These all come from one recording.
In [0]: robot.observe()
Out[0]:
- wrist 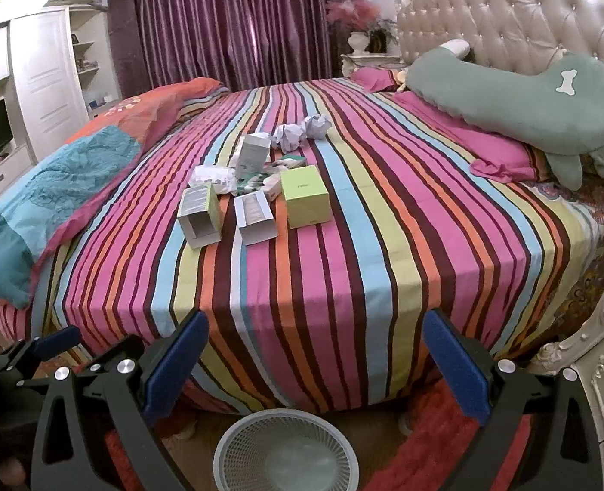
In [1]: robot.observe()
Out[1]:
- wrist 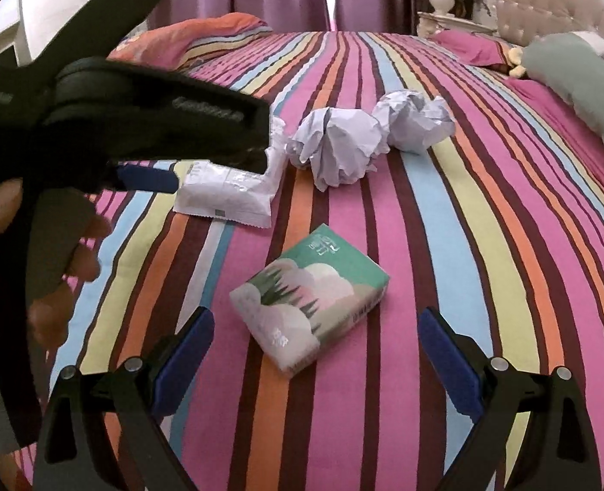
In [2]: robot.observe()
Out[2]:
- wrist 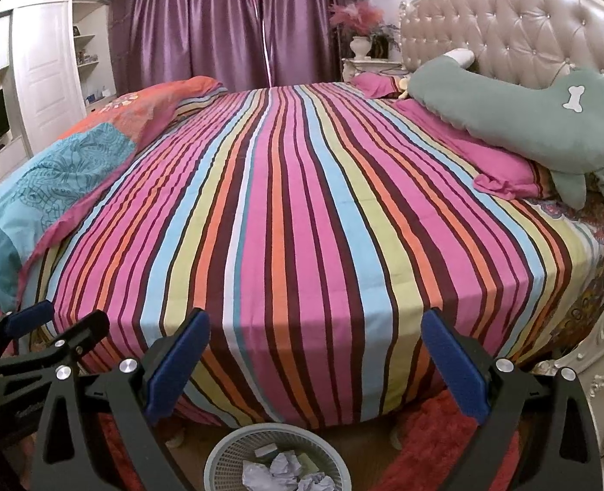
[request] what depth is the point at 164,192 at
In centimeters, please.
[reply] approx. 49.3 centimetres
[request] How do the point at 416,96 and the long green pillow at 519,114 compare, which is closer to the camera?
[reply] the long green pillow at 519,114
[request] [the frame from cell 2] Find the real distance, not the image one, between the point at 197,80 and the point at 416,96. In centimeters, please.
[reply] approx. 120.8 centimetres
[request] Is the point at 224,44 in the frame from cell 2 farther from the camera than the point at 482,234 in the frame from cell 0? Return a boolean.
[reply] true
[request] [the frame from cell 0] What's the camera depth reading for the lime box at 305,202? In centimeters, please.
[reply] approx. 33.3 centimetres
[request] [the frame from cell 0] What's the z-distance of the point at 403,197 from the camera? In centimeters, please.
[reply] approx. 38.4 centimetres
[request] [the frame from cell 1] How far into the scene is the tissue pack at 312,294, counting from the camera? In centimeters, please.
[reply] approx. 12.6 centimetres
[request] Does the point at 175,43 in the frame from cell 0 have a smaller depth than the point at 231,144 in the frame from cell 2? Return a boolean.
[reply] false
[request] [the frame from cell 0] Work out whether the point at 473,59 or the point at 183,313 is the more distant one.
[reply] the point at 473,59
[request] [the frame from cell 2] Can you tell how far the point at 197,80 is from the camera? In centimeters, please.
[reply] approx. 122.7 centimetres
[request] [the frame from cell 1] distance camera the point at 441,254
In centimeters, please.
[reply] approx. 15.6 centimetres
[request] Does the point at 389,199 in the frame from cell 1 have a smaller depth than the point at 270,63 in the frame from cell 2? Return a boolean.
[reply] true
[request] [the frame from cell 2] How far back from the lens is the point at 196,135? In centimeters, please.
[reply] approx. 75.6 centimetres
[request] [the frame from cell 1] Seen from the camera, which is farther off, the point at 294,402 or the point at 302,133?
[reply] the point at 302,133
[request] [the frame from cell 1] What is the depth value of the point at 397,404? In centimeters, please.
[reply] approx. 10.7 centimetres
